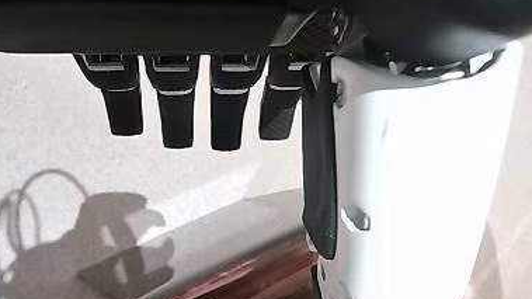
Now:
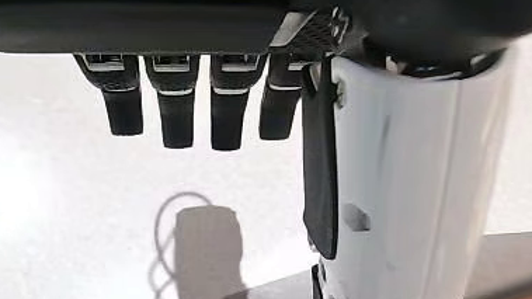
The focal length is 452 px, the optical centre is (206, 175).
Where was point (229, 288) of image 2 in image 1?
[79, 263]
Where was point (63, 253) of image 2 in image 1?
out of view
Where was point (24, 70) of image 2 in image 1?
out of view
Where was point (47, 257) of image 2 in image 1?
out of view
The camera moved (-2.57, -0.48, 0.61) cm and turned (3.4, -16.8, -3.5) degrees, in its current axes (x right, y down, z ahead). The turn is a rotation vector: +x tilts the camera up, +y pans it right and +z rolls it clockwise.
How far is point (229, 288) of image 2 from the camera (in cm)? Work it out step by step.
In image 1: (79, 263)
Lens distortion: small
Without the rotation = (79, 263) rotated by (-3.4, 16.8, 3.5) degrees = (208, 284)
Parallax in x = 208 - 229 = -21 px
Pixels from centre = 208 - 206 = 2 px
Depth = (focal length * move right - pixels from centre * move ahead) / parallax = (452 * (-2.57) - 2 * 0.61) / (-21) = (-1161.64 - 1.22) / (-21) = -1162.86 / (-21) = 55.4 cm
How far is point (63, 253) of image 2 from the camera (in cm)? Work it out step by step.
In image 1: out of view, so can't triangulate
Depth by eye ≈ 57.1 cm
